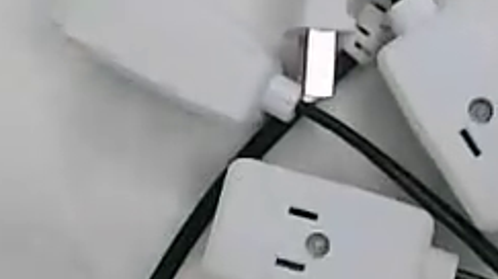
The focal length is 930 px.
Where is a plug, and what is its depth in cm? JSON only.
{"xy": [292, 230], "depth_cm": 19.8}
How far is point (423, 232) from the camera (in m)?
0.200
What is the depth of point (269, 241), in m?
0.198
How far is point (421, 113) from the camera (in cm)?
19.2
